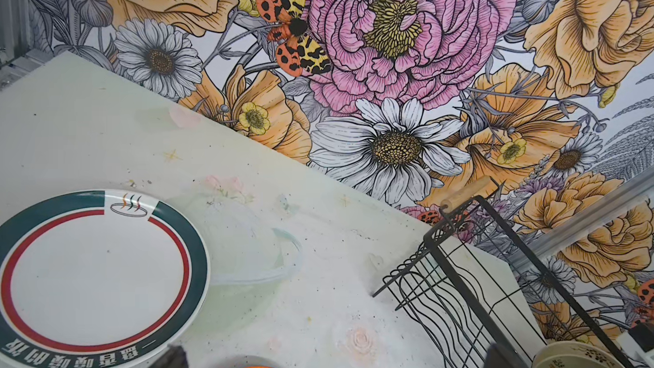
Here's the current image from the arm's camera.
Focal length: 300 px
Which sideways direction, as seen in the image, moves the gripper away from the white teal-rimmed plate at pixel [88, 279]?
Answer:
Right
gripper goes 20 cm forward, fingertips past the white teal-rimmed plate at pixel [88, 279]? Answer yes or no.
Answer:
Yes
